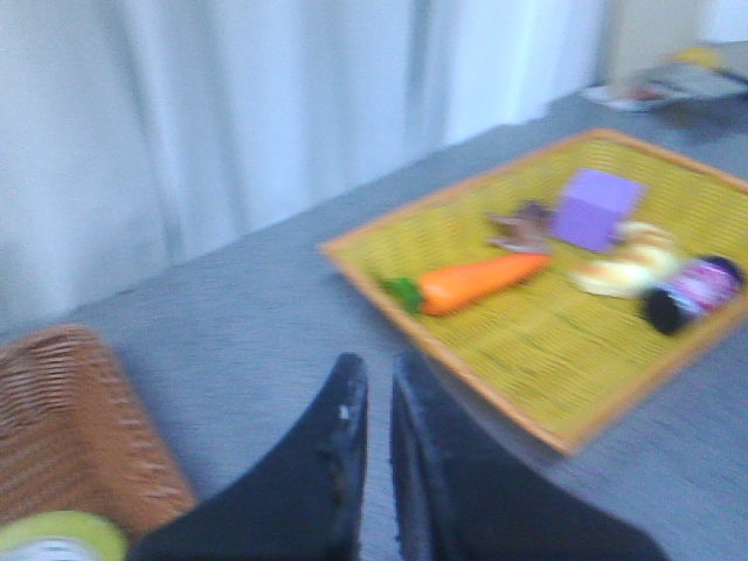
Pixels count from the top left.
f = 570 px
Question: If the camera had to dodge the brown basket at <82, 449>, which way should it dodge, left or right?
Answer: right

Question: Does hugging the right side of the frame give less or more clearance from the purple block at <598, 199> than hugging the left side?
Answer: less

